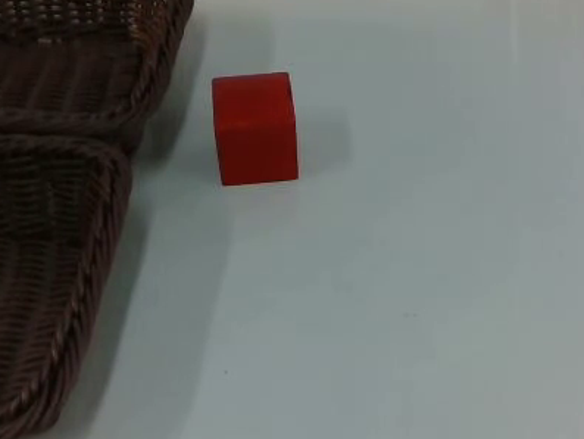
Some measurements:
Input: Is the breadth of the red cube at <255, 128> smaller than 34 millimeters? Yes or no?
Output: No
